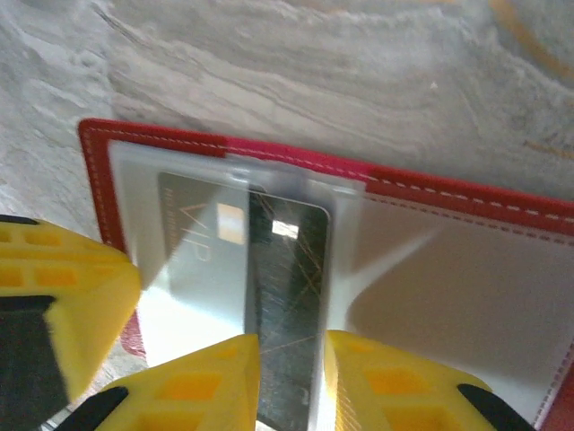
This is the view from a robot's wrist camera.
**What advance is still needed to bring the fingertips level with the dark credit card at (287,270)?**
Approx. 1.4 cm.

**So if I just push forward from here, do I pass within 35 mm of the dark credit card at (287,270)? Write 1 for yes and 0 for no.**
1

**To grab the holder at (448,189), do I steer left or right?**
Right.

